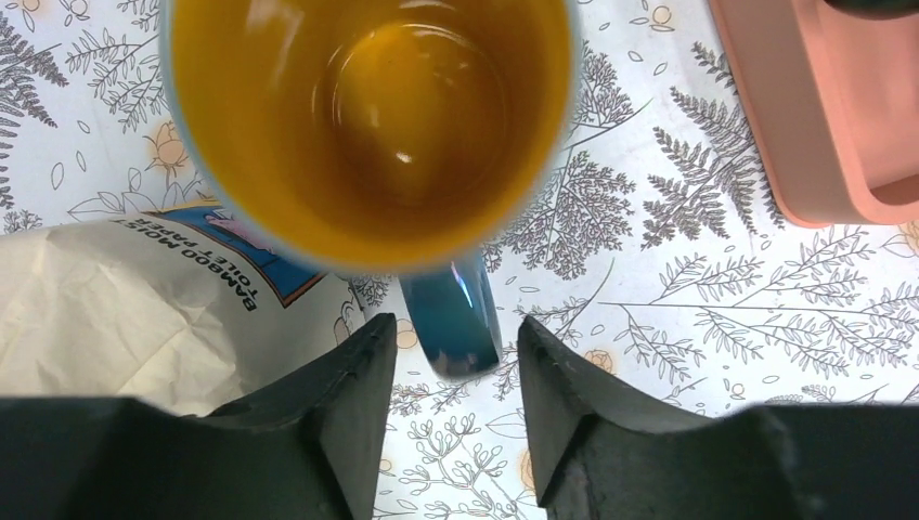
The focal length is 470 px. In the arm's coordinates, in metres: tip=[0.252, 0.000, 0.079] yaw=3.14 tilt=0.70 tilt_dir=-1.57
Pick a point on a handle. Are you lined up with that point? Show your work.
Handle: pixel (455, 319)
Spot straight below the gripper: (454, 323)
Gap right in the image ≈ 0.001 m
Gap up in the image ≈ 0.010 m
Image right, in the arm's axes = (cos(yaw), sin(yaw)) = (cos(3.14), sin(3.14)) = (-1.000, 0.002)
Image up, in the arm's axes = (-sin(yaw), cos(yaw)) = (-0.002, -1.000)
Move = gap right × image right + gap up × image up = 0.001 × (-1.000, 0.002) + 0.010 × (-0.002, -1.000) = (-0.001, -0.010) m
Goal = tip + move = (0.252, 0.000) + (-0.001, -0.010) = (0.251, -0.010) m
Length of the move = √((-0.001)² + (-0.010)²) = 0.010 m
Lined up (within 0.02 m)? 0.010 < 0.02, so yes
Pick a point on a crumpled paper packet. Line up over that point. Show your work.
Crumpled paper packet: pixel (119, 294)
Spot straight below the gripper: (454, 323)
Gap right in the image ≈ -0.074 m
Gap up in the image ≈ 0.019 m
Image right, in the arm's axes = (cos(yaw), sin(yaw)) = (cos(3.14), sin(3.14)) = (-1.000, 0.002)
Image up, in the arm's axes = (-sin(yaw), cos(yaw)) = (-0.002, -1.000)
Move = gap right × image right + gap up × image up = -0.074 × (-1.000, 0.002) + 0.019 × (-0.002, -1.000) = (0.074, -0.019) m
Goal = tip + move = (0.252, 0.000) + (0.074, -0.019) = (0.326, -0.019) m
Length of the move = √(0.074² + (-0.019)²) = 0.076 m
Lined up before moving (within 0.02 m)? 0.076 ≥ 0.02, so no
